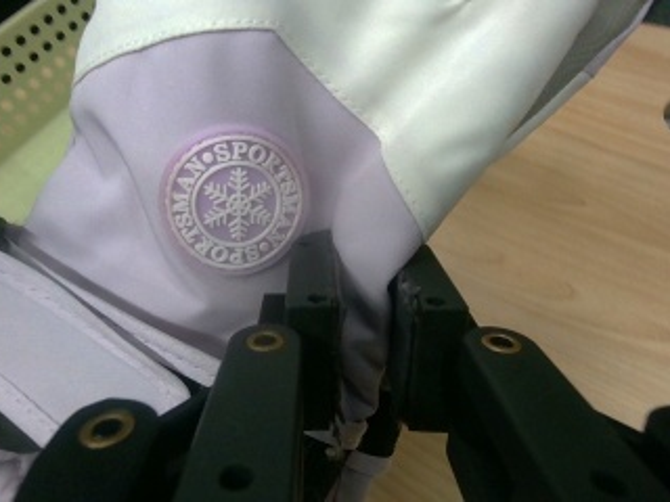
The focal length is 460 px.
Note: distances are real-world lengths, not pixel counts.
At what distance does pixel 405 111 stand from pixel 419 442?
199 millimetres

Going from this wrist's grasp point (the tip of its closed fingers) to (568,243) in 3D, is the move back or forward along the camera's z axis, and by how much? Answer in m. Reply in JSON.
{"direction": "forward", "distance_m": 0.169}

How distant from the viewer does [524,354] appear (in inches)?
2.75

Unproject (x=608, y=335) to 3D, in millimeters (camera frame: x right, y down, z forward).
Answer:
(146, 46, 251)

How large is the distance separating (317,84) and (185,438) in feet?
0.199

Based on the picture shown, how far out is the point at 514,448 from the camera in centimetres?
5.6

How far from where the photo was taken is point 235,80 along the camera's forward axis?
7.5 cm

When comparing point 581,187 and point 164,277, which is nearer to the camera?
point 164,277

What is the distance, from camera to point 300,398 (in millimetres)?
62

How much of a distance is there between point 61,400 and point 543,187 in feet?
0.981

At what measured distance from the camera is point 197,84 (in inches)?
2.94

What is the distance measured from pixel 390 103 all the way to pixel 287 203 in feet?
0.084

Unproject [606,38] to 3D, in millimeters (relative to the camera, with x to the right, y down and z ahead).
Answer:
(62, -49, 108)

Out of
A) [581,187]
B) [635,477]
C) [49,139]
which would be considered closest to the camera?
[635,477]

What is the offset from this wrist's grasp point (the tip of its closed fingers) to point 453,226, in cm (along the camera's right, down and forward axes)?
(7.3, -2.2, 18.4)

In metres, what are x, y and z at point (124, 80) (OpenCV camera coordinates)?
(-0.036, -0.029, 0.076)

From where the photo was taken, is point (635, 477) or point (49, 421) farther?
point (49, 421)

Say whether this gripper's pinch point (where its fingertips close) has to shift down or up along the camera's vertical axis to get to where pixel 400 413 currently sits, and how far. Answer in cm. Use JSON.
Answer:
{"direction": "down", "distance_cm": 2.4}

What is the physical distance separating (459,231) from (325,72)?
0.232 meters

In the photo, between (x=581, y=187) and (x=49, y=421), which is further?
(x=581, y=187)

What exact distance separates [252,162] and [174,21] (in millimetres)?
26

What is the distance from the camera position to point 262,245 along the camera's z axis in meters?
0.086

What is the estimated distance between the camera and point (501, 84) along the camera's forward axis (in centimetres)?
7.8

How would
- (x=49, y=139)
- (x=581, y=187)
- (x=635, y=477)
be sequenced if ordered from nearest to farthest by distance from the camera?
(x=635, y=477) < (x=581, y=187) < (x=49, y=139)

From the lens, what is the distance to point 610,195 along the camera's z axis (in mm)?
295

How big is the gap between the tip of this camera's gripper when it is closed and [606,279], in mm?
217

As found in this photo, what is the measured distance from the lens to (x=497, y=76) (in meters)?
0.078
